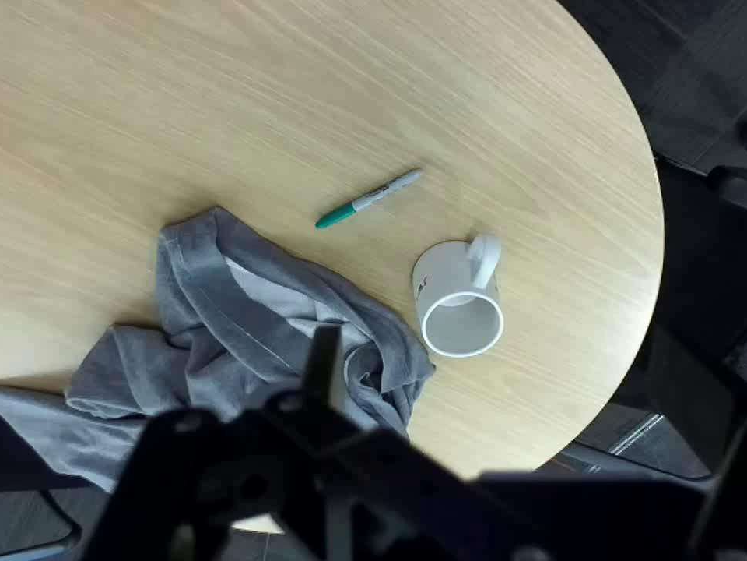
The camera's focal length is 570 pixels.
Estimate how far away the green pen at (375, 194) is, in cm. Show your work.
True span ≈ 13.3 cm
Edges: (316, 225), (421, 172)
Apparent span = sqrt((421 - 316)^2 + (225 - 172)^2) = 118 px
Depth = focal length * true span / apparent span = 570 * 13.3 / 118 = 64.2 cm
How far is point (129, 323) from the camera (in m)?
0.722
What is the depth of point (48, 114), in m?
0.582
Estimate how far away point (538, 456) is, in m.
0.887
